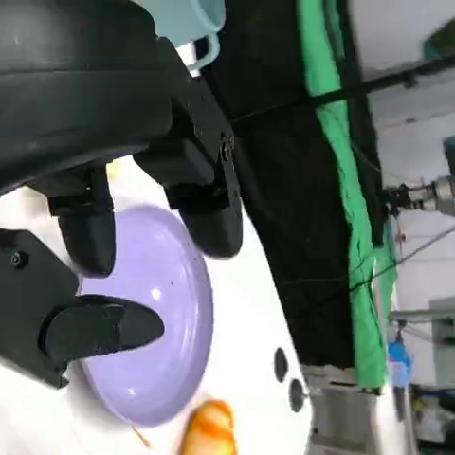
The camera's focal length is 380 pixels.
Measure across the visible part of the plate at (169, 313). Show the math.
Actual size ≈ 19.2 cm
Edges: (146, 203), (148, 426)
Size in the image = √((148 − 146)² + (426 − 203)²) = 223 px
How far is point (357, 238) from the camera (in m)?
0.849
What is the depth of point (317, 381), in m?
0.968
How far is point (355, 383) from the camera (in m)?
0.915
